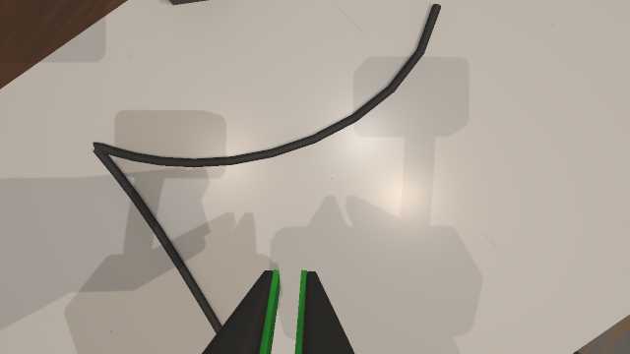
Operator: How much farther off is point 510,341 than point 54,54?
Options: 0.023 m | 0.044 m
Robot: 0.044 m
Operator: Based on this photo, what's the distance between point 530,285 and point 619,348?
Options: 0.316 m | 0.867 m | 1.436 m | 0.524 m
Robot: 1.436 m
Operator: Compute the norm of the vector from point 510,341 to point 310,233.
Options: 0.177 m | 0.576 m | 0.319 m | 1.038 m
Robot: 0.177 m
